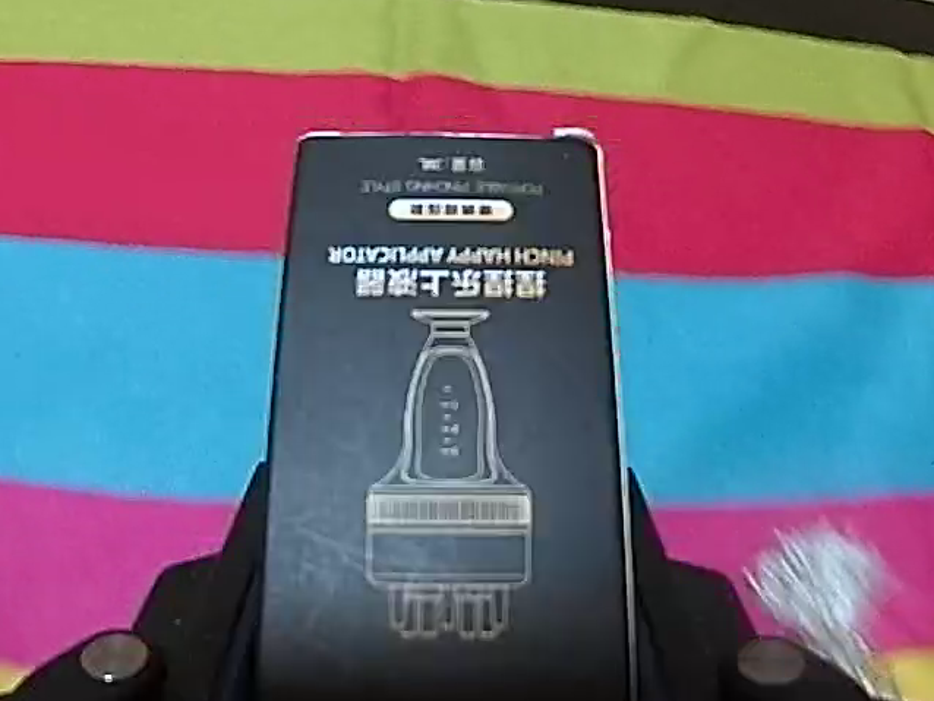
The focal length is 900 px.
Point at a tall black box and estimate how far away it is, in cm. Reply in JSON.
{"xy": [445, 687], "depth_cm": 8.2}
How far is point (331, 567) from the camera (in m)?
0.087
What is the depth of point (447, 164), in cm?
10.8
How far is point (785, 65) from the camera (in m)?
0.291
